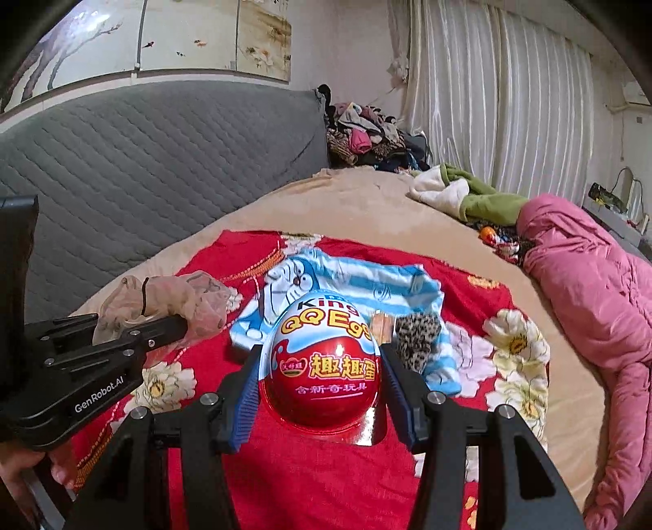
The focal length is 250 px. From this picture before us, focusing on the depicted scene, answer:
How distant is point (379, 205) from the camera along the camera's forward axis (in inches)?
37.56

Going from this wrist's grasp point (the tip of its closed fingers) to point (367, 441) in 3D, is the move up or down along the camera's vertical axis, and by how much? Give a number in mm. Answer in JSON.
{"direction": "down", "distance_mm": 25}

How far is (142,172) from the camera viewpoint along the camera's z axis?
561 mm

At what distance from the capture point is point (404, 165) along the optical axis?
173.5cm

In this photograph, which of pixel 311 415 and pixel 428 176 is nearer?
pixel 311 415

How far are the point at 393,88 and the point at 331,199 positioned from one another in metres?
2.009

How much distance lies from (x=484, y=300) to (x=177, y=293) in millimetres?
485

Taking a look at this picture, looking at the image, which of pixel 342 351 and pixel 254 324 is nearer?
pixel 342 351

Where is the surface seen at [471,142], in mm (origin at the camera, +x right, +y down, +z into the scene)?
(1425, -1370, 1816)

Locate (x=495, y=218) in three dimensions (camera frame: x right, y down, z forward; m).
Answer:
(0.622, -0.240, 0.729)

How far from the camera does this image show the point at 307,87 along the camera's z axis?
5.109 feet

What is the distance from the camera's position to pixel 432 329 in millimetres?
329

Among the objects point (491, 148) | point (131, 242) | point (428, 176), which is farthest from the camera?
point (491, 148)

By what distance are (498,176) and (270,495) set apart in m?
2.817

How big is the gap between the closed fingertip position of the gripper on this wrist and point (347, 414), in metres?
0.048

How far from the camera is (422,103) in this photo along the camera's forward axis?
6.069ft

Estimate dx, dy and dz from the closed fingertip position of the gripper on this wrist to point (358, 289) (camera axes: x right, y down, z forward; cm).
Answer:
(6.7, -2.7, 36.3)

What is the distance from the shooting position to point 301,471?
223mm

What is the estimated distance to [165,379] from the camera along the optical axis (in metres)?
0.307

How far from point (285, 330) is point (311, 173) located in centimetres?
156.6

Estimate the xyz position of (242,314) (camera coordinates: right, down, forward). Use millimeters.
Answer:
(-131, 47, 389)

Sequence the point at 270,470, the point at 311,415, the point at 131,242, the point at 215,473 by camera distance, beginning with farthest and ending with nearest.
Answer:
the point at 131,242 → the point at 270,470 → the point at 311,415 → the point at 215,473

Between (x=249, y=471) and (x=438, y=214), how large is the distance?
1.011 meters

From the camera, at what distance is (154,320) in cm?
14.0

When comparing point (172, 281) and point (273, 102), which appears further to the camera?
point (273, 102)

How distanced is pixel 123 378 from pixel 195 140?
0.927 m

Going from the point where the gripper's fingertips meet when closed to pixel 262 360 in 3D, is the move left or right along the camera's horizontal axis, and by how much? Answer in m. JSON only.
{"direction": "left", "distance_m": 0.027}
